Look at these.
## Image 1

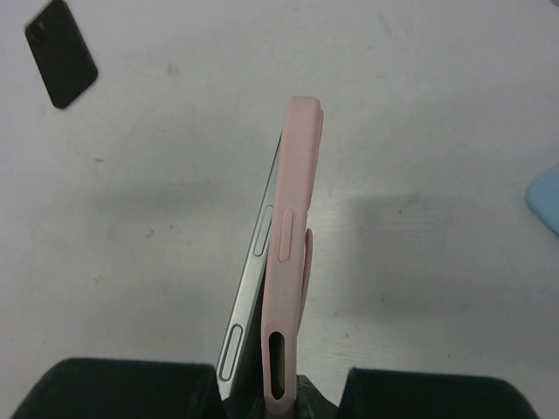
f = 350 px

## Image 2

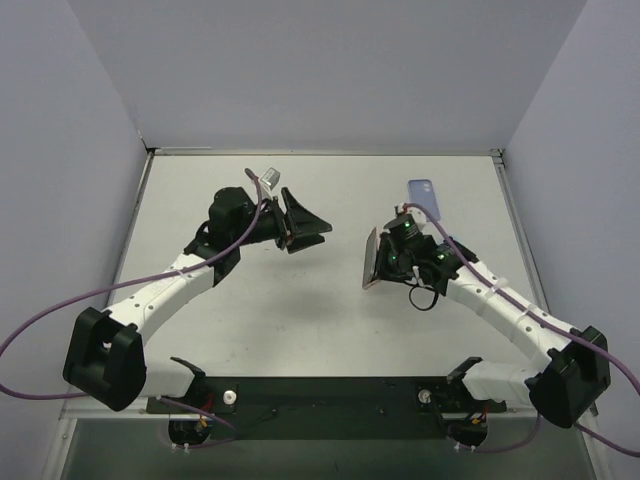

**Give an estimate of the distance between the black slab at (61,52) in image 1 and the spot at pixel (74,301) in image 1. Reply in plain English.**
It's about 11.1 in.

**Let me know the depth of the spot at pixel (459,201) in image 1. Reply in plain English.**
It's about 9.5 in away.

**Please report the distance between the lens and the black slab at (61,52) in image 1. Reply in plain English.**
Around 15.0 in.

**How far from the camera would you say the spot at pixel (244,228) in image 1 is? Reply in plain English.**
Depth: 12.0 in.

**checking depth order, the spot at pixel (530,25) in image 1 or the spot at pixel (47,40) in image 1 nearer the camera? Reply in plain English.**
The spot at pixel (530,25) in image 1 sits closer.

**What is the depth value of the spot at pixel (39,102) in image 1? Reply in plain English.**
Approximately 15.9 in.

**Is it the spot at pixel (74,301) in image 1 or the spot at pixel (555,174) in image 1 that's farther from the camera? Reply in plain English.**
My answer is the spot at pixel (74,301) in image 1.

